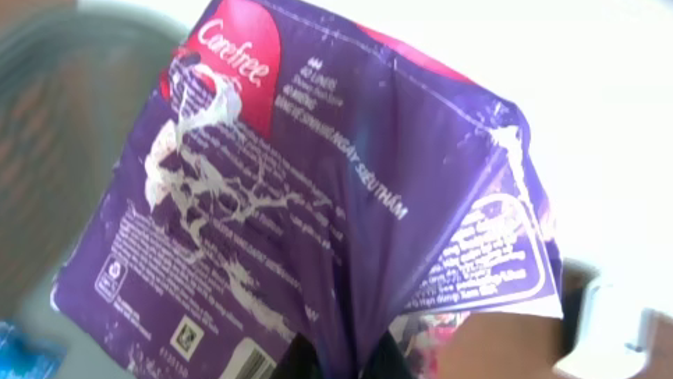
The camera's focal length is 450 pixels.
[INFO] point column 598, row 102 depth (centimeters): 48.1
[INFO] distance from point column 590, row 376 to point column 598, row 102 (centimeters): 37.5
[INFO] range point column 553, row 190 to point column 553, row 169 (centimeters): 4.0
